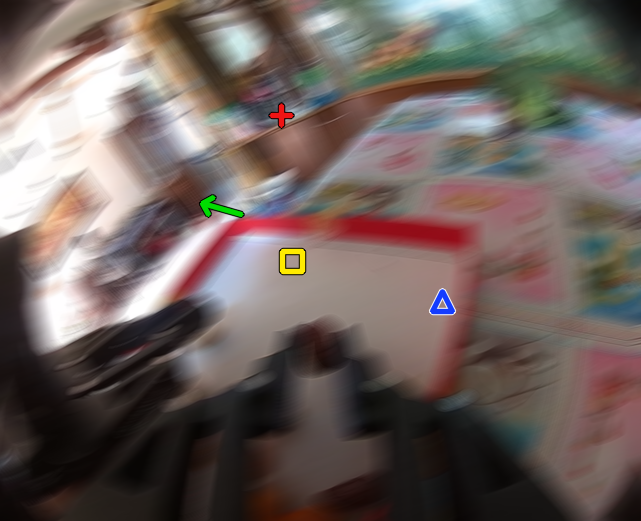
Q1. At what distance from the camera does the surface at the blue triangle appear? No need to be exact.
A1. Somewhere near 0.13m.

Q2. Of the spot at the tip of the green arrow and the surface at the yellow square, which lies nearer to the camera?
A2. The surface at the yellow square is nearer the lens.

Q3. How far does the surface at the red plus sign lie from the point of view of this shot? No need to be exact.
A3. Somewhere near 1.18m.

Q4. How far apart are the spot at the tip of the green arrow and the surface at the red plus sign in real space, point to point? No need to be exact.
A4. I get 2.30m.

